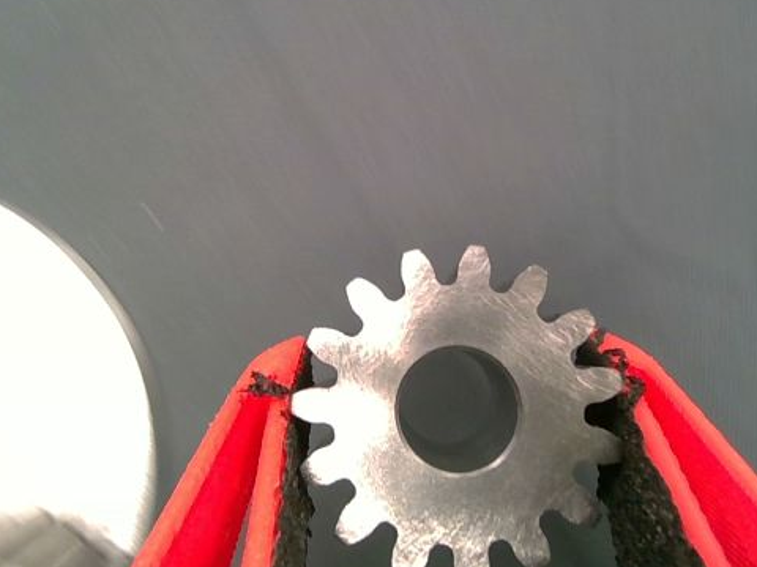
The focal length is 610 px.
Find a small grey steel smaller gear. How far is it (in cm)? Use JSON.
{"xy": [467, 511], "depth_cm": 7.2}
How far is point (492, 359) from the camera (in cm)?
7.7
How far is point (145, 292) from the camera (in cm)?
15.3
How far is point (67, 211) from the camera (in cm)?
14.9
